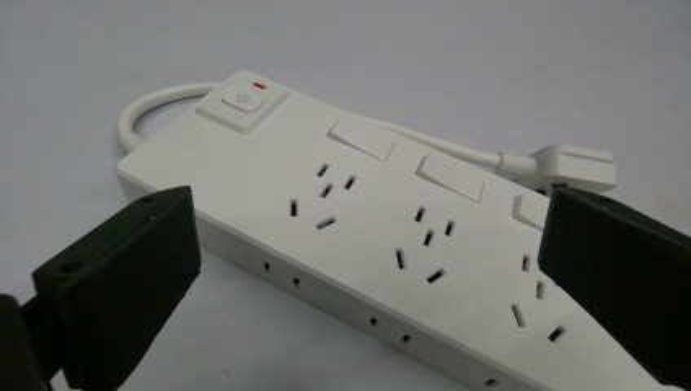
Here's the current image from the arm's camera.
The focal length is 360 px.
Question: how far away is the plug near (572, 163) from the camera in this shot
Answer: 16.6 centimeters.

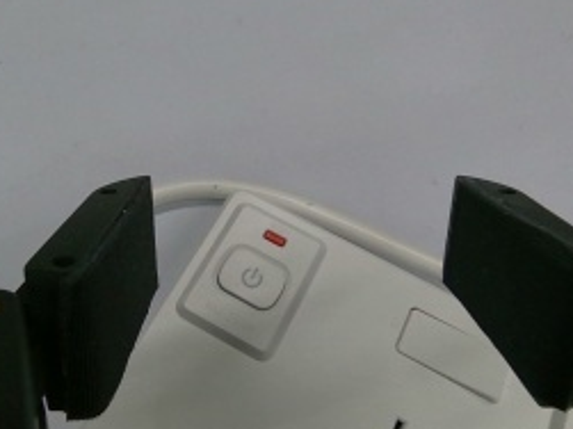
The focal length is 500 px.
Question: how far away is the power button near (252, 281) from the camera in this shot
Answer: 13.8 centimeters.

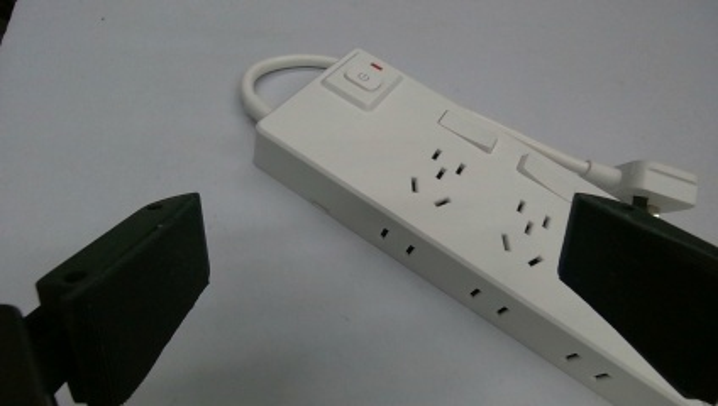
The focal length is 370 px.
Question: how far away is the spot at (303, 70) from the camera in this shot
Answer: 21.9 centimeters.

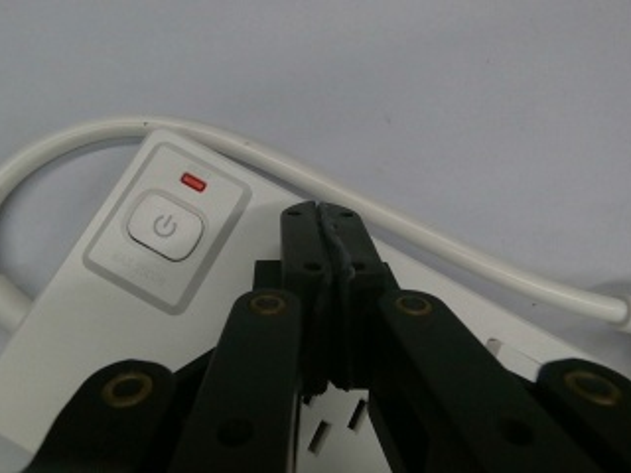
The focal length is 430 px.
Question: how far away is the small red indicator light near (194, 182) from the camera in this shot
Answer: 11.0 centimeters.

